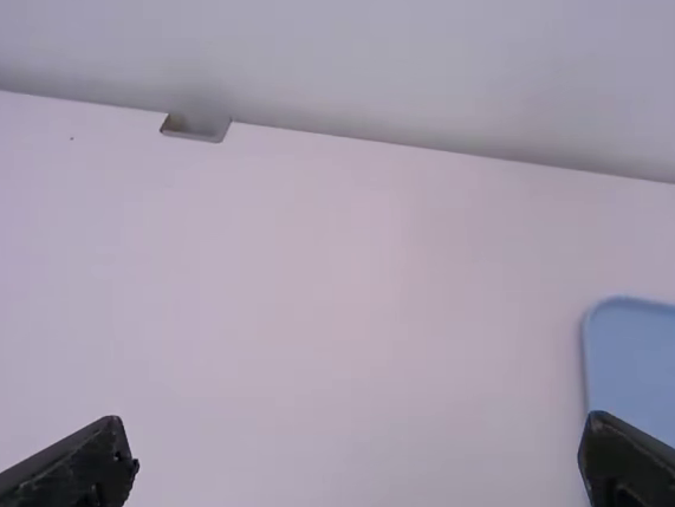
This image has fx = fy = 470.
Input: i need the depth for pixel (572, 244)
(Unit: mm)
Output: Around 385 millimeters
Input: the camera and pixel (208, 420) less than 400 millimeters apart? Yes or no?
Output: Yes
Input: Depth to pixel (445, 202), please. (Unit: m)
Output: Around 0.410 meters
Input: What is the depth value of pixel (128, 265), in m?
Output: Around 0.375 meters
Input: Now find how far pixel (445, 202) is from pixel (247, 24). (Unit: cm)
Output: Around 23.1 centimeters
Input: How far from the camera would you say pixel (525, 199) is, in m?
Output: Around 0.413 meters
